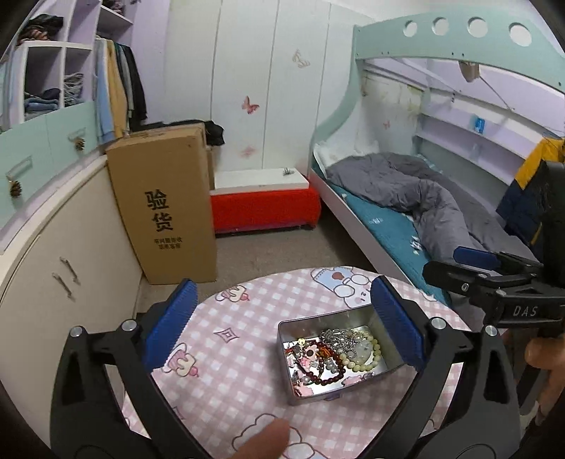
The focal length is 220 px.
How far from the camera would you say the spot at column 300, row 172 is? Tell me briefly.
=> It's roughly 1.77 meters from the lens.
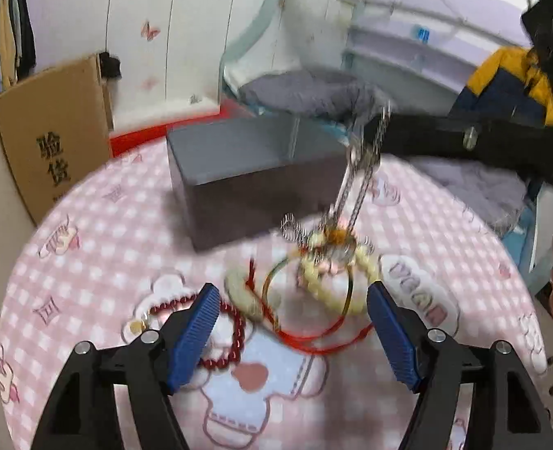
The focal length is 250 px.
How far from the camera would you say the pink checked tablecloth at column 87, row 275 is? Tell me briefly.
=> It's roughly 0.16 meters from the lens.
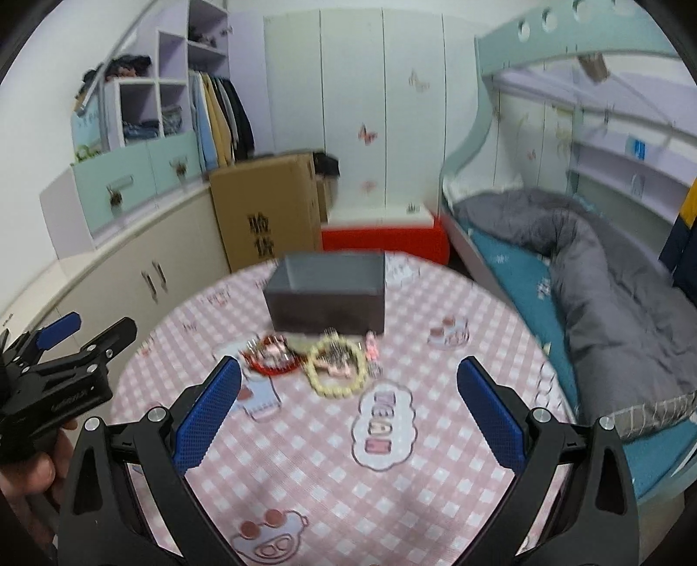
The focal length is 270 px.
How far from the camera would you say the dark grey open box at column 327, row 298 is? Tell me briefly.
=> It's roughly 0.30 meters from the lens.
